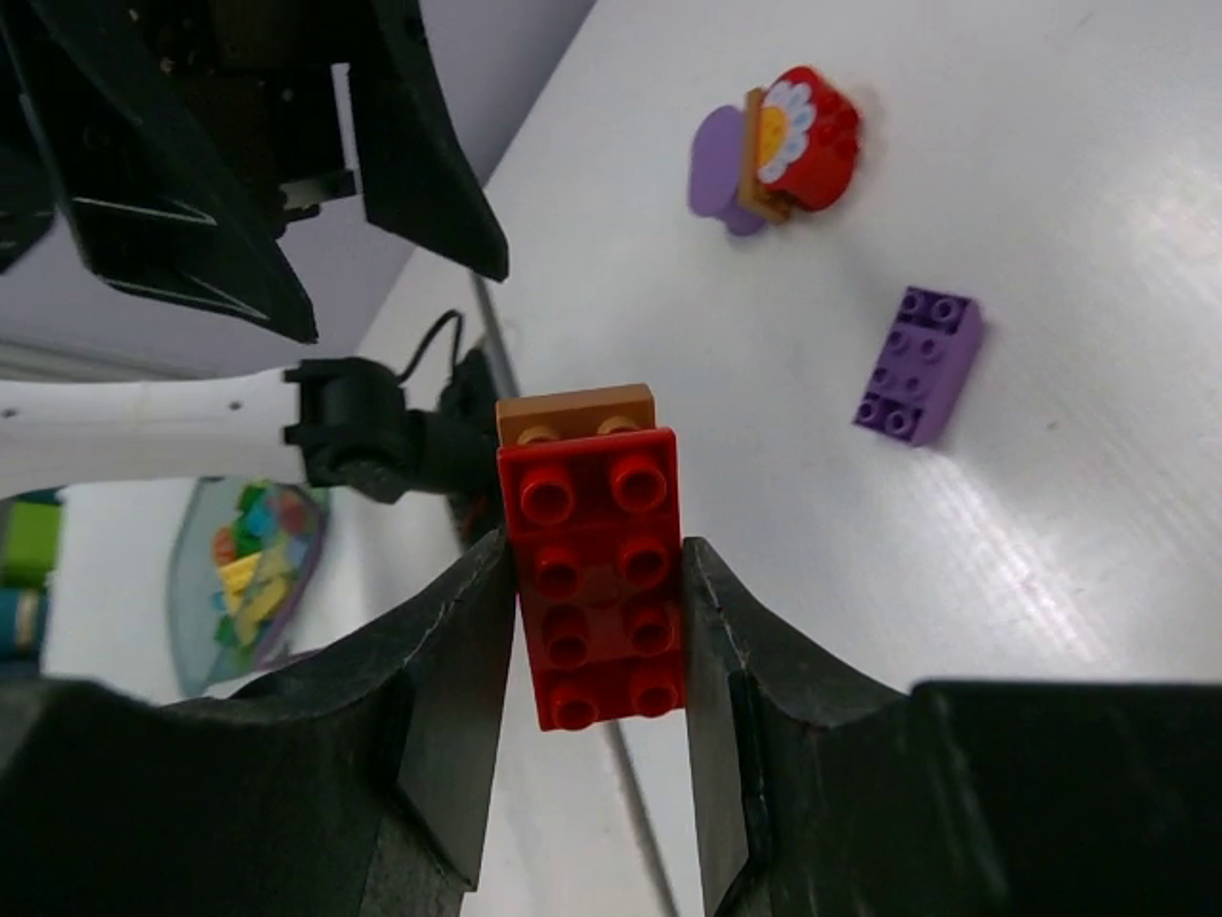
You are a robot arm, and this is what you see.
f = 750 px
For a viewer looking at a mirror reflection of this photo, which item sits on the right-hand side, the purple lego near (927,358) or the red lego near (592,505)? Answer: the red lego
Putting the red lego near (592,505) into the spot the purple lego near (927,358) currently occupies means moving it which way in the image, left or right? Answer: right
Should the photographer's focus distance for the purple lego near (927,358) be set nearer or farther compared with that for the red lego near (592,505)? Answer: farther
If a photographer sorted just the purple lego near (927,358) and the red lego near (592,505) into near and far layers, would the purple lego near (927,358) go in the background or the foreground? Answer: the background
